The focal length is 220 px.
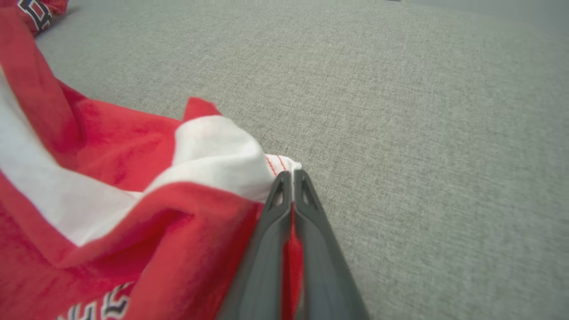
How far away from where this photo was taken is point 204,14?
211 millimetres

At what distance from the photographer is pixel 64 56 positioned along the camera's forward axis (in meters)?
0.19

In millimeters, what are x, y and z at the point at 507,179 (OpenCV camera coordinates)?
(100, 10, 94)

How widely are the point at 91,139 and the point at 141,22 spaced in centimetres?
16.6

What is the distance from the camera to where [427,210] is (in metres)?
0.09

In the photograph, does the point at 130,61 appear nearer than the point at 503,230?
No

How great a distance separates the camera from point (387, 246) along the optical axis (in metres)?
0.08

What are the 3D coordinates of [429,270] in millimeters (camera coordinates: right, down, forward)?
(53, 41, 78)

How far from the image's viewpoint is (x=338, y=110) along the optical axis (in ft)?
0.40

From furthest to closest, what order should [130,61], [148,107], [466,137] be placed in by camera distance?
1. [130,61]
2. [148,107]
3. [466,137]

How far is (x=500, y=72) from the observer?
135 millimetres

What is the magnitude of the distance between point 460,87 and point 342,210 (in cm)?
10.9

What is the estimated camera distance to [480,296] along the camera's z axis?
7.3 centimetres

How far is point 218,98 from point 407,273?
130 millimetres

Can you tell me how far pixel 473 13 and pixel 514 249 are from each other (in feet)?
0.71

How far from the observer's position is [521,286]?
0.238 ft

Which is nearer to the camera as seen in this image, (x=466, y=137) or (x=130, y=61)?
(x=466, y=137)

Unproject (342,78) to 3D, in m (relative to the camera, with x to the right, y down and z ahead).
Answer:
(0.037, -0.050, 0.137)

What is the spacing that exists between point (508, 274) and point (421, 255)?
31mm

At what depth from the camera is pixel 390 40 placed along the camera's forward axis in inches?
6.30

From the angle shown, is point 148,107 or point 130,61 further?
point 130,61

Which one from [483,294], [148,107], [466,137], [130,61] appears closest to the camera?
[483,294]

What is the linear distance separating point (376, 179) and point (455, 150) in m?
0.04
